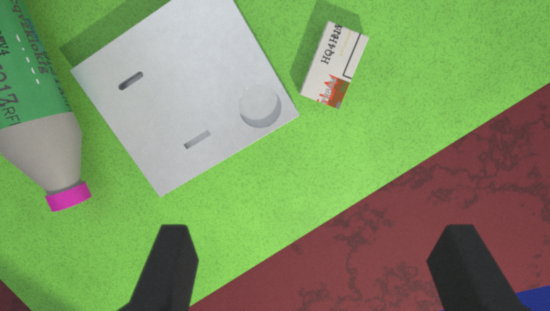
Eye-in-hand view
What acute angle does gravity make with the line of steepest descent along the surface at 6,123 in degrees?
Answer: 85
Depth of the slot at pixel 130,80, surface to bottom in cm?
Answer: 1
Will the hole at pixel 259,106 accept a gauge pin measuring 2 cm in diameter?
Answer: yes
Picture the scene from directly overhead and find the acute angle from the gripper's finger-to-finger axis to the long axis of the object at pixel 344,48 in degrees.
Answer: 69
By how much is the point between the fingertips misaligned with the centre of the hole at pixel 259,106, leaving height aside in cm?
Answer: 4
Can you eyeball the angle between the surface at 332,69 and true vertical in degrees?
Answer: 90
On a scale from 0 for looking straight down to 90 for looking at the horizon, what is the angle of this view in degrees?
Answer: 14
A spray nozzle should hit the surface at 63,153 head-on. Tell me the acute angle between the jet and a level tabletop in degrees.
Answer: 26
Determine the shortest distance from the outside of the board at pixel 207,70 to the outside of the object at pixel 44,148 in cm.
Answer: 1
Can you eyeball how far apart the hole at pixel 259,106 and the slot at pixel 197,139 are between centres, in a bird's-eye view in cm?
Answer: 6
